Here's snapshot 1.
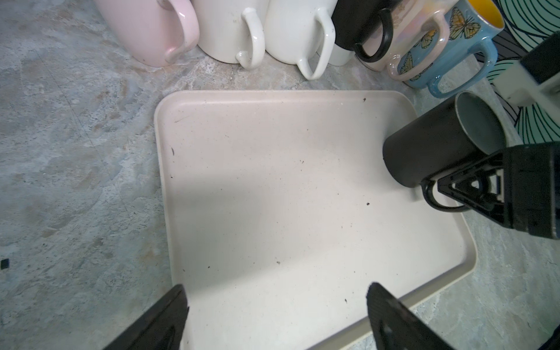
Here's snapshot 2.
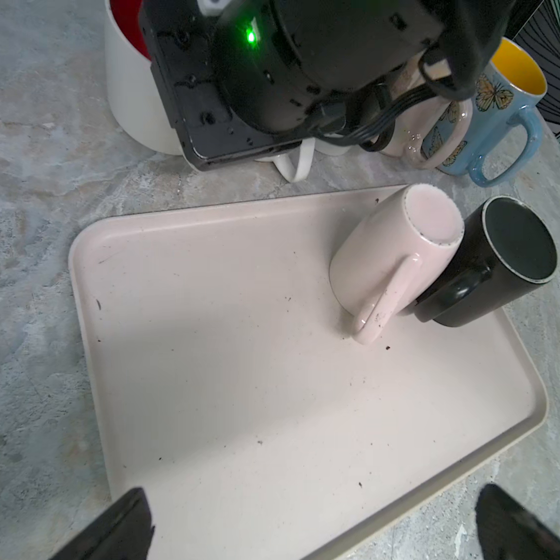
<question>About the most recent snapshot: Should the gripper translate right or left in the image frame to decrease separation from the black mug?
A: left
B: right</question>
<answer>B</answer>
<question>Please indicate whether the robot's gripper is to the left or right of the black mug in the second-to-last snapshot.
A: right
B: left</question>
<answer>B</answer>
